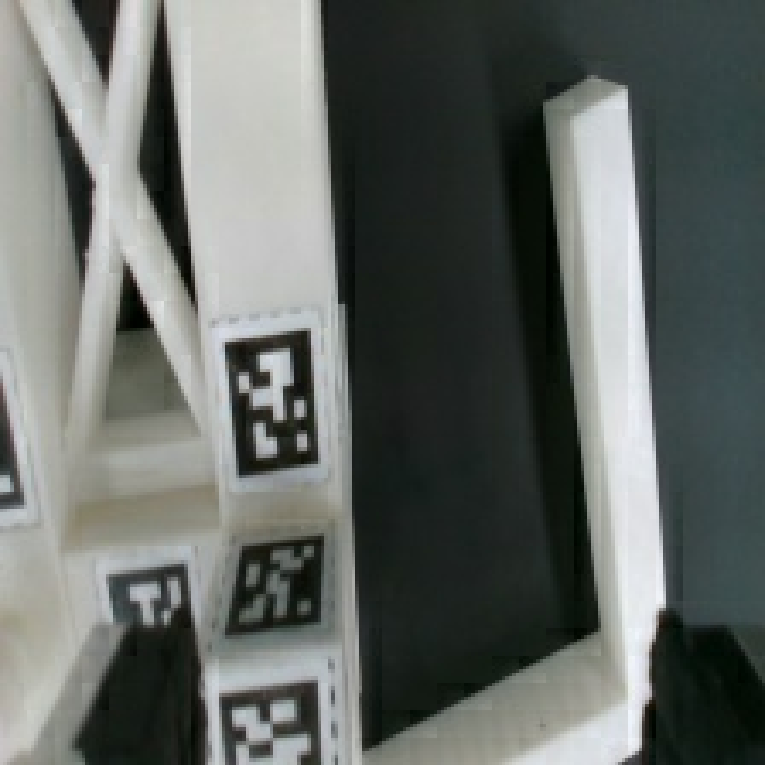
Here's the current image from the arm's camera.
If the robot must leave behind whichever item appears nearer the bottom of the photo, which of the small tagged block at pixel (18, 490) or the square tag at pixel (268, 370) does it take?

the square tag

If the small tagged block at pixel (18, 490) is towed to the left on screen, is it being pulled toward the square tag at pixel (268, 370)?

no

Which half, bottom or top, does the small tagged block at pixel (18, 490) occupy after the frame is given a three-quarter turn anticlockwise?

top

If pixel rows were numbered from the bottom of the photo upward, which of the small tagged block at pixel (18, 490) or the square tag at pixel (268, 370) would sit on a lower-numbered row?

the small tagged block

